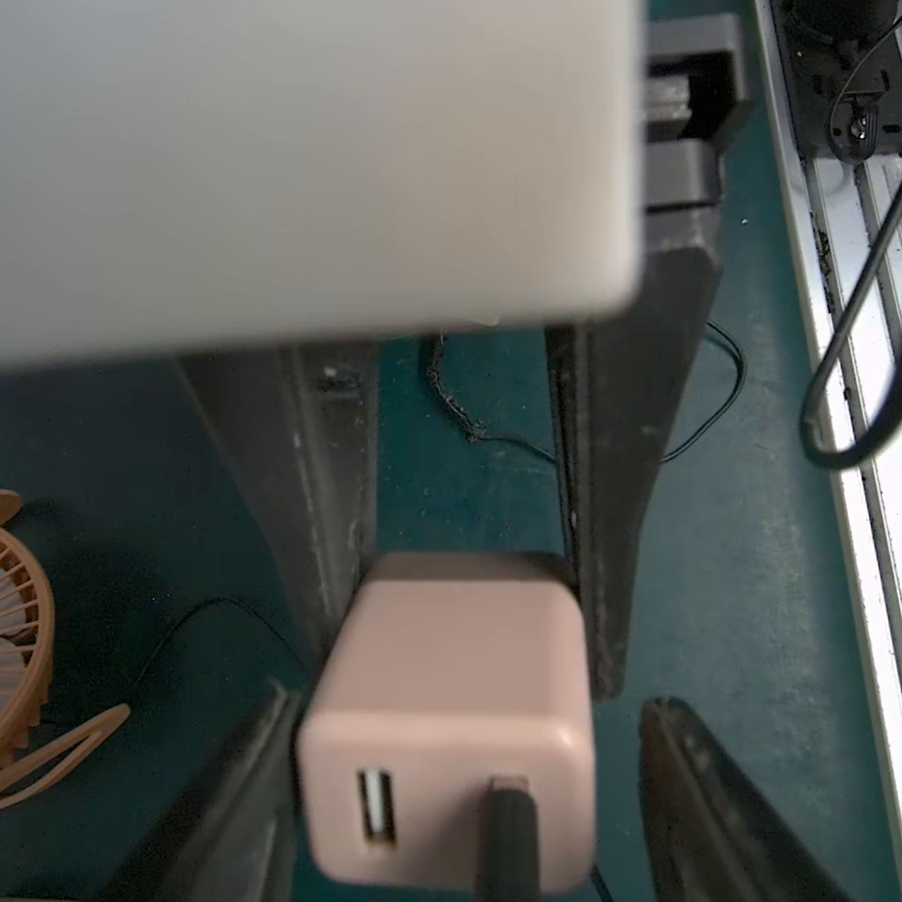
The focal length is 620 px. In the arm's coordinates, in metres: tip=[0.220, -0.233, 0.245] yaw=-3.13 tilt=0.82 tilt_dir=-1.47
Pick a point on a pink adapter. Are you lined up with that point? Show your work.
Pink adapter: pixel (450, 708)
Spot straight below the gripper: (476, 729)
Gap right in the picture ~ -0.002 m
Gap up in the picture ~ 0.005 m
Picture right, in the arm's axes = (cos(yaw), sin(yaw)) = (cos(-3.13), sin(-3.13)) = (-1.000, -0.012)
Picture up, in the arm's axes = (-sin(yaw), cos(yaw)) = (0.012, -1.000)
Move = gap right * picture right + gap up * picture up = -0.002 * (-1.000, -0.012) + 0.005 * (0.012, -1.000) = (0.002, -0.005) m
New position = tip + move = (0.220, -0.233) + (0.002, -0.005) = (0.222, -0.238) m
Distance to move = sqrt(0.002**2 + (-0.005)**2) = 0.005 m
Lined up (within 0.02 m)? 0.005 < 0.02, so yes
